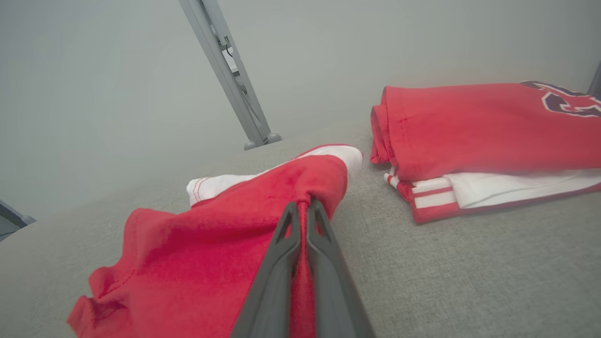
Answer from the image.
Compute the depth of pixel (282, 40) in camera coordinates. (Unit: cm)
The depth is 53.7 centimeters.

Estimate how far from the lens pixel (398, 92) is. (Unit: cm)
Estimated at 26.1 centimeters.

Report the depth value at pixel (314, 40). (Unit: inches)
21.2 inches from the camera.

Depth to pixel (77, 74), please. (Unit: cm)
Estimated at 55.1 centimeters.

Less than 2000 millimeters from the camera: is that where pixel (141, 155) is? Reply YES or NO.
YES

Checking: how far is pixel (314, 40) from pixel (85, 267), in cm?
They're about 59.1 centimeters apart.

